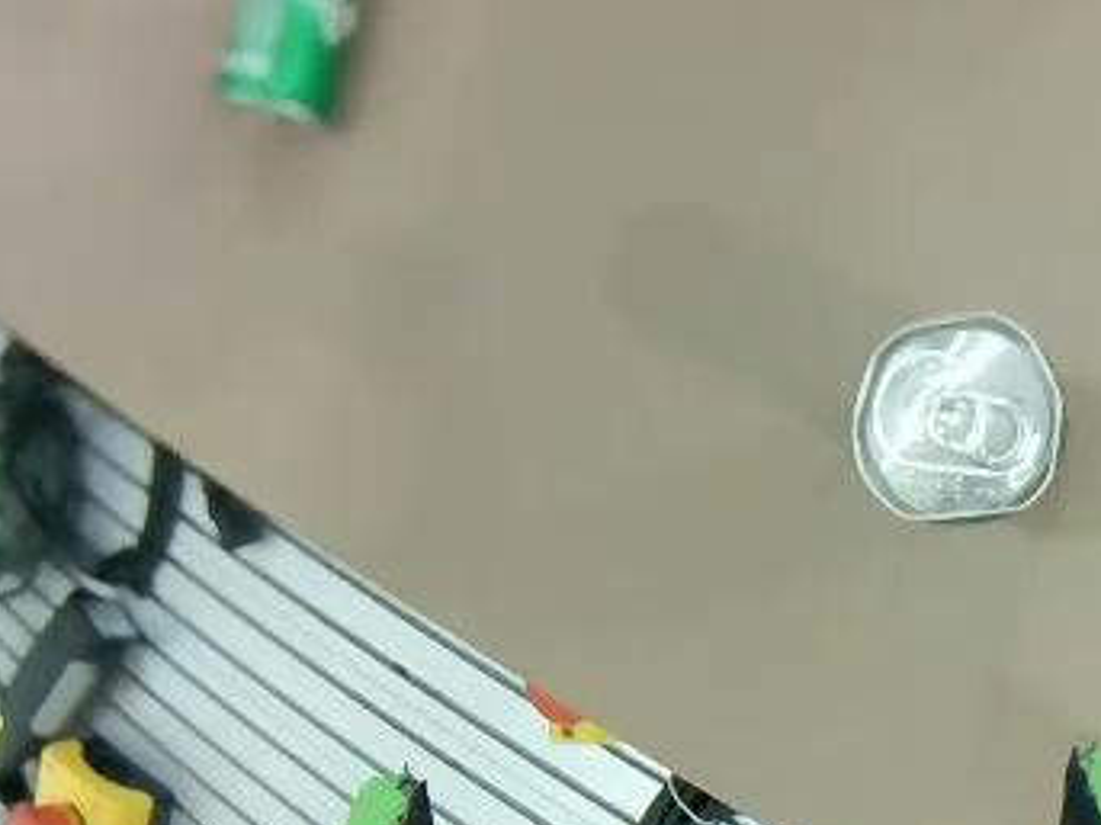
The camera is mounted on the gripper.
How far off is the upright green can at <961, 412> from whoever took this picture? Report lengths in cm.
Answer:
The upright green can at <961, 412> sits 26.3 cm from the camera.
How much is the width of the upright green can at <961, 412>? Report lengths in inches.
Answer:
Side to side, the width of the upright green can at <961, 412> is about 1.9 in.
